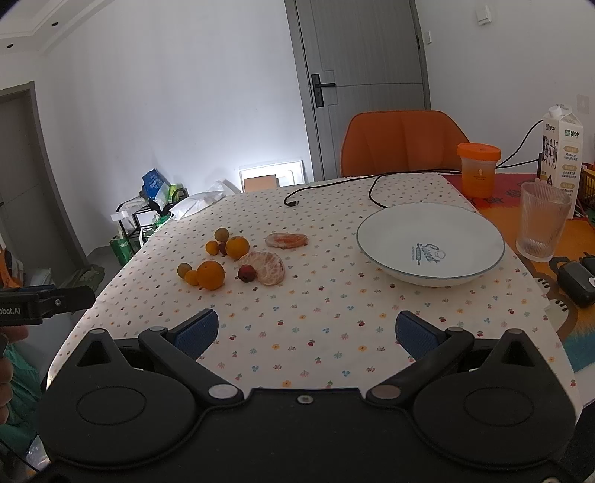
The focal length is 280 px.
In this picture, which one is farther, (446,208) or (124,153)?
(124,153)

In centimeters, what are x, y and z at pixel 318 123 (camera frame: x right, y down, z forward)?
(8.8, -84.0, 176.9)

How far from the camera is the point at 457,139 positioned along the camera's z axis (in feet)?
2.629

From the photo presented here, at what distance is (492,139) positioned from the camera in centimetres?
101.7

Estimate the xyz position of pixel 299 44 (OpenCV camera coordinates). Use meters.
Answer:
(-0.040, -1.334, 1.489)

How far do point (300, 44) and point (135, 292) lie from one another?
1.800 meters

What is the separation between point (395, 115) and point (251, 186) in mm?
1304

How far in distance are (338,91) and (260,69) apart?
0.549 metres

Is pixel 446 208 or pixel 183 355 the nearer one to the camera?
pixel 183 355

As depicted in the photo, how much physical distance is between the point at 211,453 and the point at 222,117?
2.057 metres

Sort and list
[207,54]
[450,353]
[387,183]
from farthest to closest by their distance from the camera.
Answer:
[207,54] > [387,183] > [450,353]

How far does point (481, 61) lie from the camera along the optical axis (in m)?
0.875

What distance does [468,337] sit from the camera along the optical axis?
77 mm

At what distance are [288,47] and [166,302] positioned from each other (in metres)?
1.815

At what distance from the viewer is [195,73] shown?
5.211 ft

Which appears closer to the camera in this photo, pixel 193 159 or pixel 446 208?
pixel 446 208

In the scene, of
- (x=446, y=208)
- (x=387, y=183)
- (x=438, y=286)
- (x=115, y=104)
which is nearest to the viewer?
(x=438, y=286)

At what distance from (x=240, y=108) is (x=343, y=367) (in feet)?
6.252

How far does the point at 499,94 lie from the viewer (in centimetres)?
84.6

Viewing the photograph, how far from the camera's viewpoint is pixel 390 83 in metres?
1.597

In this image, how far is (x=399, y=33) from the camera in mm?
1402

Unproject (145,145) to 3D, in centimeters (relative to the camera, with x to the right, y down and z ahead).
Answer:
(-128.0, -80.9, 185.5)

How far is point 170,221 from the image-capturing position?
0.680m
